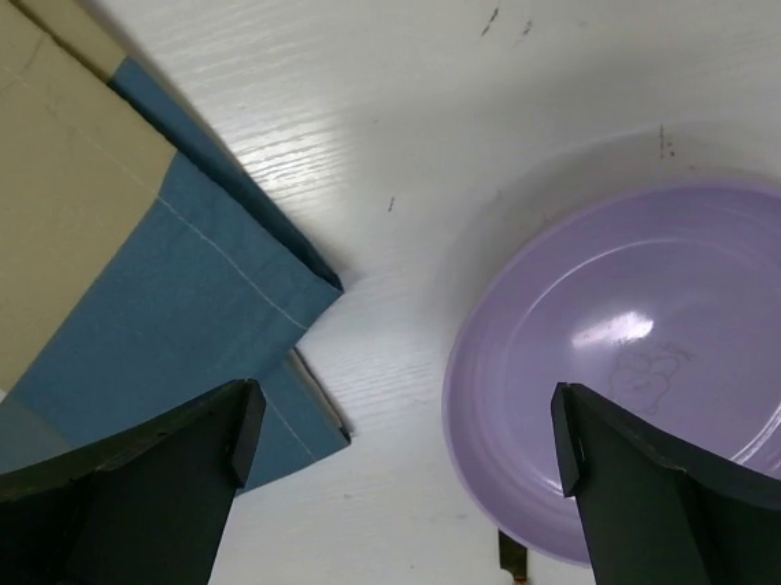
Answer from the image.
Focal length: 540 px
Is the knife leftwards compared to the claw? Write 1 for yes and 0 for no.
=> 0
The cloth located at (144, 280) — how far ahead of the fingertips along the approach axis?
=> 0.086 m.
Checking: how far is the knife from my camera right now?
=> 0.308 m.
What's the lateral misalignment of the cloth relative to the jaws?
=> 0.120 m left.
